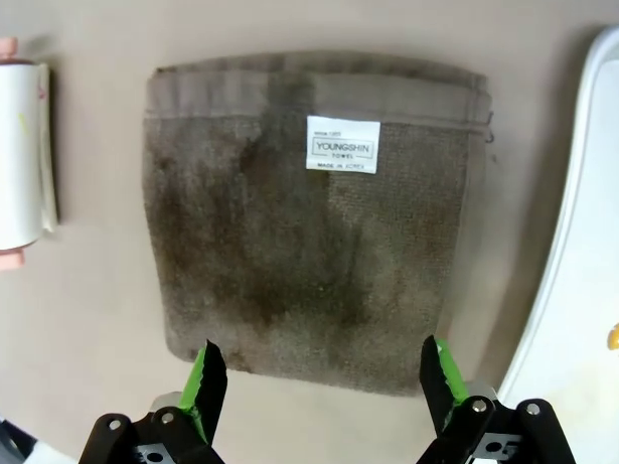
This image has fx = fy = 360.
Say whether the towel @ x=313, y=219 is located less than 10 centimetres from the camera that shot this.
No
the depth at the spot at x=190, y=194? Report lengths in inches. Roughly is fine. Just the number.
7
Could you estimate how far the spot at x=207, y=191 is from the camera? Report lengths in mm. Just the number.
173
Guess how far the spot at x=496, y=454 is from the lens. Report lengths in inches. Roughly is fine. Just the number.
3
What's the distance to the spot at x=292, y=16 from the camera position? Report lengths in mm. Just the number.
149
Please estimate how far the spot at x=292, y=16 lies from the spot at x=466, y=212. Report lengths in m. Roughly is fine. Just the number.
0.12
